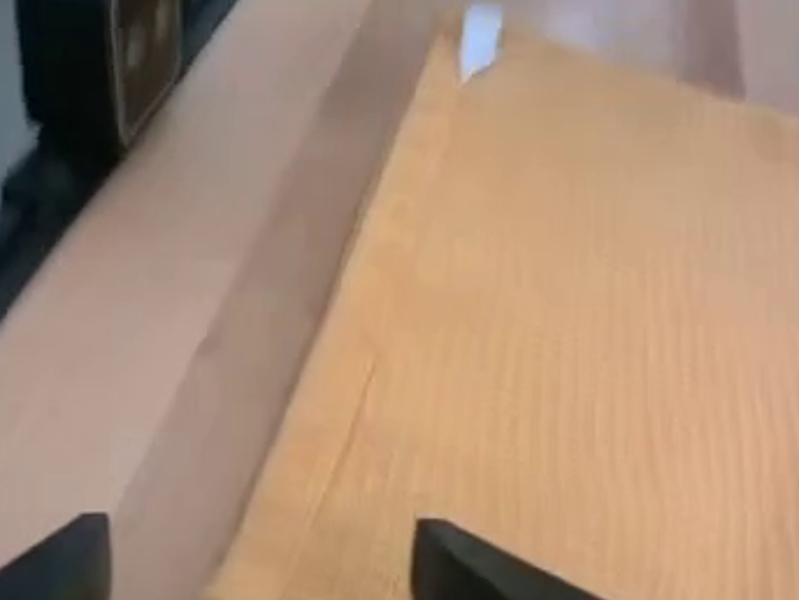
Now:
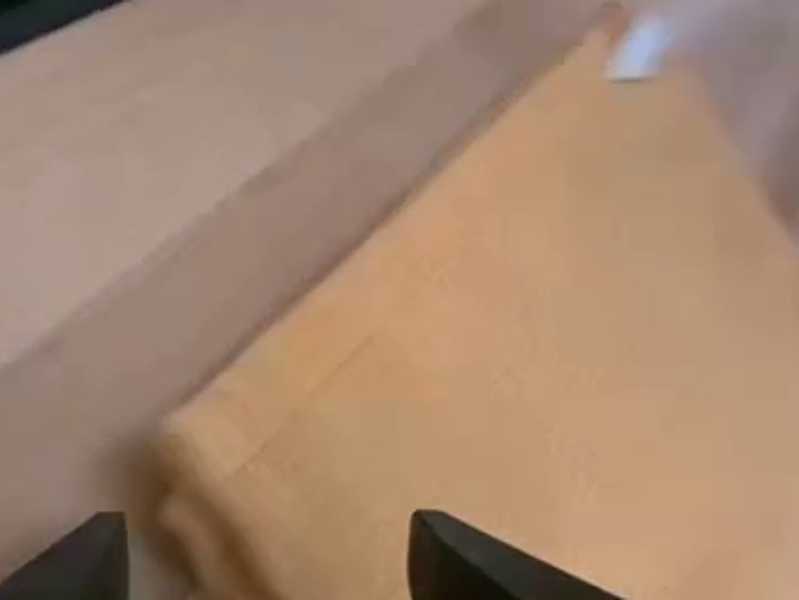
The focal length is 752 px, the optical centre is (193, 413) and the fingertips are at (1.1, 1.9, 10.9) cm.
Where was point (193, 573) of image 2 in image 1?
out of view
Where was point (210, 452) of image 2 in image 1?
[257, 594]
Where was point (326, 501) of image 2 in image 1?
[369, 595]
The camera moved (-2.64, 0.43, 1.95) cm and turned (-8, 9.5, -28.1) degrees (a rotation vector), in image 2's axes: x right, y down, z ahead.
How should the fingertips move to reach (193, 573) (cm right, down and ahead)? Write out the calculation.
In image 1: out of view, so can't triangulate
Estimated depth ≈ 12.2 cm
Right of the camera = (x − centre x) × depth / focal length = (193 − 193) × 12.2 / 752 = 0.0 cm
Down from the camera = (y − centre y) × depth / focal length = (573 − 413) × 12.2 / 752 = 2.6 cm
From the fingertips = (right, down, depth) − fingertips = (0.0, 2.6, 12.2) − (1.1, 1.9, 10.9) = (-1.1, 0.7, 1.3) cm
Between the fingers? maybe
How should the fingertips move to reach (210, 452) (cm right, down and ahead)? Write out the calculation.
In image 1: (257, 594)
Lens distortion: small
Without the rotation = (257, 594) rotated by (8, -9.5, 28.1) degrees = (70, 469)
Shift in x = 70 − 210 = -140 px
Pixels from centre = 70 − 193 = -123 px
Depth = (focal length × move right − pixels from centre × move ahead) / shift = (752 × (-2.64) − (-123) × 1.95) / (-140) = (-1985.28 − (-239.85)) / (-140) = -1745.43 / (-140) = 12.5 cm
Right of the camera = (x − centre x) × depth / focal length = (210 − 193) × 12.5 / 752 = 0.3 cm
Down from the camera = (y − centre y) × depth / focal length = (452 − 413) × 12.5 / 752 = 0.6 cm
From the fingertips = (right, down, depth) − fingertips = (0.3, 0.6, 12.5) − (1.1, 1.9, 10.9) = (-0.8, -1.3, 1.6) cm
Between the fingers? no
